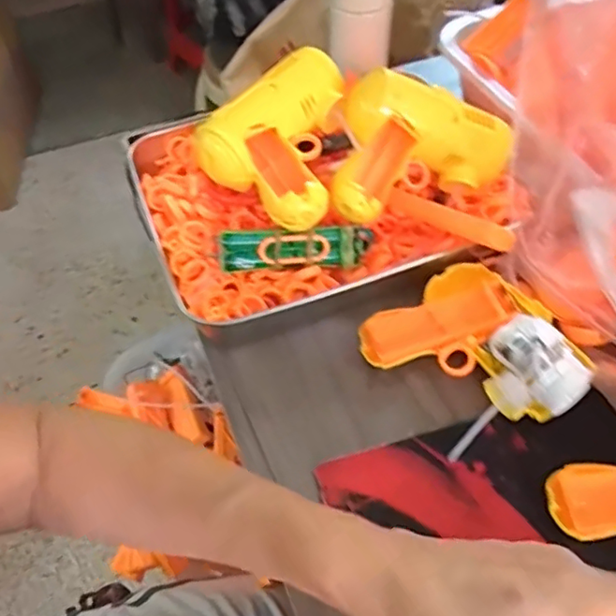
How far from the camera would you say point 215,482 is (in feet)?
0.873

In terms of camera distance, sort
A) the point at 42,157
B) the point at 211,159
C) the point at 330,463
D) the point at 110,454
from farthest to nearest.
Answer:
1. the point at 42,157
2. the point at 211,159
3. the point at 330,463
4. the point at 110,454

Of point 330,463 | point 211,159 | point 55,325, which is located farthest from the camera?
point 55,325

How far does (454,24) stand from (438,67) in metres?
0.108

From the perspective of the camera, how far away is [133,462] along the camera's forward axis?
28.3cm

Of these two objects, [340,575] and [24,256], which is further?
[24,256]

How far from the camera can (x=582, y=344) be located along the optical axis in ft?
1.434

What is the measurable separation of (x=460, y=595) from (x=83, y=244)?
58.52 inches

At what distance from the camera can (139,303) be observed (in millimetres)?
1353

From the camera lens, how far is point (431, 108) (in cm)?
43.7

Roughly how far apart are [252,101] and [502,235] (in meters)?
0.212

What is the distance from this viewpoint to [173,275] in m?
0.445

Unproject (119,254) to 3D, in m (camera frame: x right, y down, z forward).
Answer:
(-0.502, -0.143, 1.527)

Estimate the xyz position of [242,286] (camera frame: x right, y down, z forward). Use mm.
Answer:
(-50, -17, 442)

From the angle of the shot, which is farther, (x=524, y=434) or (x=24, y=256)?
(x=24, y=256)

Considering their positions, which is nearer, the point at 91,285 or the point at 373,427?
the point at 373,427

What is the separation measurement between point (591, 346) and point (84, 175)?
1518 millimetres

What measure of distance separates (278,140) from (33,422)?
0.271 meters

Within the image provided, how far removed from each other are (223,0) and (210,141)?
67.9 centimetres

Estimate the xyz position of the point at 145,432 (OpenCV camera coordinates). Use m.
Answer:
(-0.084, 0.064, 0.296)

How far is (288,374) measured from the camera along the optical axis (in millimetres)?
446

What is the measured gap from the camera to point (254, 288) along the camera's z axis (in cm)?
43.5

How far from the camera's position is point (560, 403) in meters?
0.386
